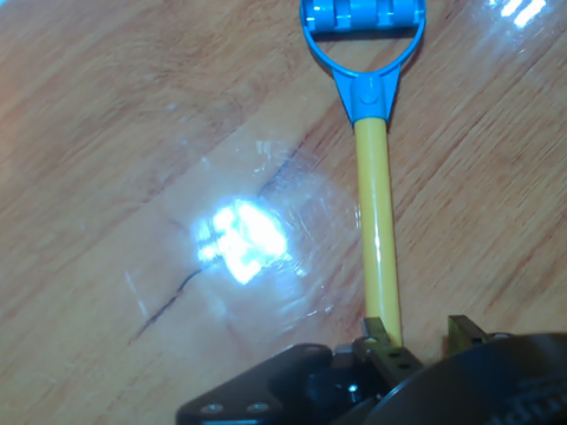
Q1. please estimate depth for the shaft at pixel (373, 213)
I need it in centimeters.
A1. 31.1cm

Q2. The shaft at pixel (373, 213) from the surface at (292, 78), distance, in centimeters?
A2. 10.4cm

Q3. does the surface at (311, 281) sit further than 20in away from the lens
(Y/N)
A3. N

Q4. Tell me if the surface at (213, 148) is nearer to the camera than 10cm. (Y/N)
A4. N

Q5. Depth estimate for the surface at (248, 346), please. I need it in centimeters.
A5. 32.0cm

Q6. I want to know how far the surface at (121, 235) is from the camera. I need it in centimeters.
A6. 33.6cm

